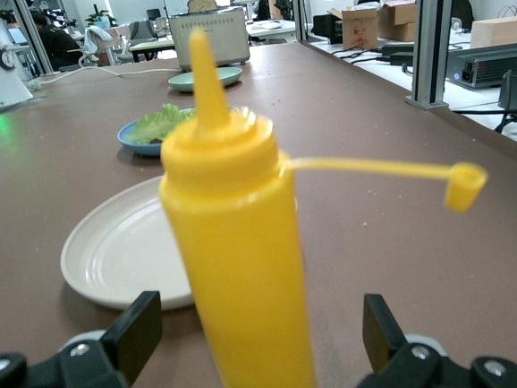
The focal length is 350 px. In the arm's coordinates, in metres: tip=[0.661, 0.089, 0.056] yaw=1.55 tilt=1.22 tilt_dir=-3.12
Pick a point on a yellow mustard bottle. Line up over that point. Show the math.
Yellow mustard bottle: at (227, 185)
Going straight down, the gripper lands at: (281, 378)
Offset right in the image ≈ 0.002 m
Offset up in the image ≈ -0.031 m, ignoring height (the point only appears above the landing spot because of the viewpoint)
Image right, in the arm's axes = (cos(yaw), sin(yaw)) = (cos(1.55), sin(1.55)) = (0.021, 1.000)
Image up, in the arm's axes = (-sin(yaw), cos(yaw)) = (-1.000, 0.021)
Move = offset right × image right + offset up × image up = 0.002 × (0.021, 1.000) + (-0.031) × (-1.000, 0.021) = (0.031, 0.001) m
New position = tip + move = (0.661, 0.089) + (0.031, 0.001) = (0.692, 0.090) m
Distance to move = √(0.031² + 0.001²) = 0.031 m
Lined up to begin with (within 0.02 m)? 0.031 ≥ 0.02, so no
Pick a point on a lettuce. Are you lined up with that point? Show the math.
Lettuce: at (154, 127)
Going straight down, the gripper lands at: (281, 378)
Offset right in the image ≈ -0.190 m
Offset up in the image ≈ 0.376 m
Image right, in the arm's axes = (cos(yaw), sin(yaw)) = (cos(1.55), sin(1.55)) = (0.021, 1.000)
Image up, in the arm's axes = (-sin(yaw), cos(yaw)) = (-1.000, 0.021)
Move = offset right × image right + offset up × image up = -0.190 × (0.021, 1.000) + 0.376 × (-1.000, 0.021) = (-0.380, -0.182) m
New position = tip + move = (0.661, 0.089) + (-0.380, -0.182) = (0.281, -0.093) m
Distance to move = √((-0.380)² + (-0.182)²) = 0.421 m
Lined up (within 0.02 m)? 0.421 ≥ 0.02, so no
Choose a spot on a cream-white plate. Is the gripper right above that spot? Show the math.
Cream-white plate: at (120, 254)
Going straight down, the gripper lands at: (281, 378)
Offset right in the image ≈ -0.139 m
Offset up in the image ≈ 0.116 m
Image right, in the arm's axes = (cos(yaw), sin(yaw)) = (cos(1.55), sin(1.55)) = (0.021, 1.000)
Image up, in the arm's axes = (-sin(yaw), cos(yaw)) = (-1.000, 0.021)
Move = offset right × image right + offset up × image up = -0.139 × (0.021, 1.000) + 0.116 × (-1.000, 0.021) = (-0.119, -0.137) m
New position = tip + move = (0.661, 0.089) + (-0.119, -0.137) = (0.542, -0.048) m
Distance to move = √((-0.119)² + (-0.137)²) = 0.181 m
Lined up (within 0.02 m)? 0.181 ≥ 0.02, so no
